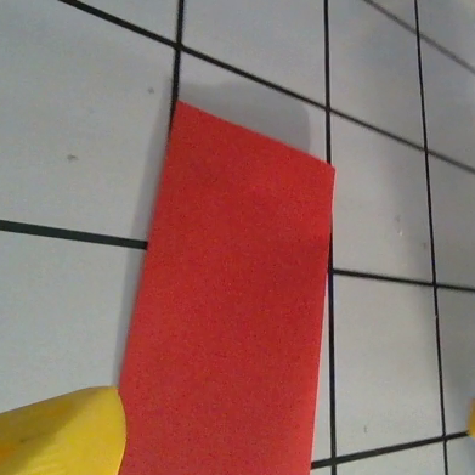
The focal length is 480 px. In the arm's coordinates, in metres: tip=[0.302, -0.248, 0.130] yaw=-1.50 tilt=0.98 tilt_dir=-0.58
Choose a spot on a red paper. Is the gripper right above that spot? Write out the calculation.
Red paper: at (218, 382)
Going straight down, the gripper lands at: (92, 387)
Gap right in the picture ~ 0.054 m
Gap up in the picture ~ 0.000 m
Picture right, in the arm's axes = (cos(yaw), sin(yaw)) = (cos(-1.50), sin(-1.50)) = (0.071, -0.997)
Picture up, in the arm's axes = (-sin(yaw), cos(yaw)) = (0.997, 0.071)
Move = gap right * picture right + gap up * picture up = 0.054 * (0.071, -0.997) + 0.000 * (0.997, 0.071) = (0.004, -0.054) m
Goal = tip + move = (0.302, -0.248) + (0.004, -0.054) = (0.306, -0.302) m
Length of the move = sqrt(0.004**2 + (-0.054)**2) = 0.054 m
Lined up (within 0.02 m)? 0.054 >= 0.02, so no
